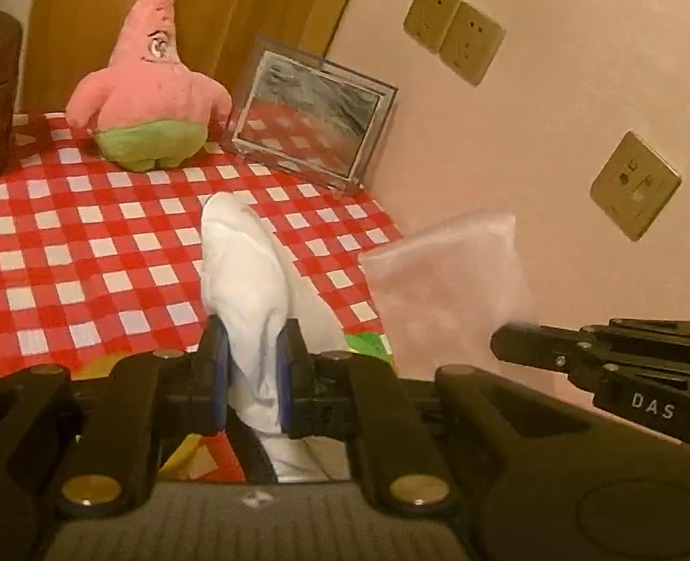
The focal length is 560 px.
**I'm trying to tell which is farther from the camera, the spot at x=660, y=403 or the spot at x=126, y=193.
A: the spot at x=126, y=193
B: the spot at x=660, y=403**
A: the spot at x=126, y=193

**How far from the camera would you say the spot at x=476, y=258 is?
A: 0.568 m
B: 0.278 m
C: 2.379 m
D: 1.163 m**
B: 0.278 m

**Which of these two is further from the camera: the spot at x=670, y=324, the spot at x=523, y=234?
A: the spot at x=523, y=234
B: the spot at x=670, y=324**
A: the spot at x=523, y=234

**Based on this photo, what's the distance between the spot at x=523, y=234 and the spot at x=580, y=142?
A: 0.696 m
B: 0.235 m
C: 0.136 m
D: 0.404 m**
C: 0.136 m

